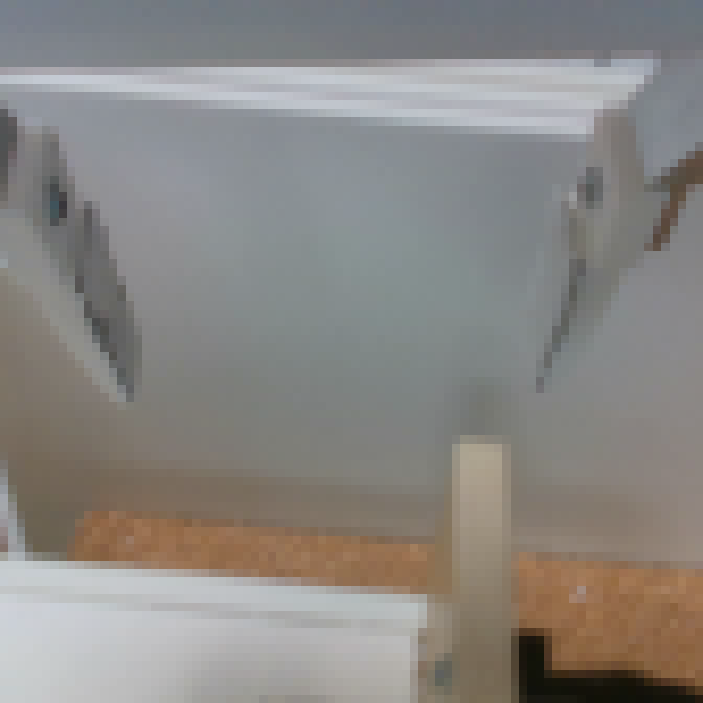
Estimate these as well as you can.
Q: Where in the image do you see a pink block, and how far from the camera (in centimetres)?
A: I can't answer that: there isn't a pink block in the photo.
Q: quick q: the surface at (389, 422) under 20 centimetres from the cam?
A: no
Q: Point to a white cabinet panel.
A: (338, 297)
Q: Estimate depth: the surface at (288, 673). Measure in centimetres. Use a full sentence.
A: Measured from the camera, the surface at (288, 673) is 30.8 centimetres away.
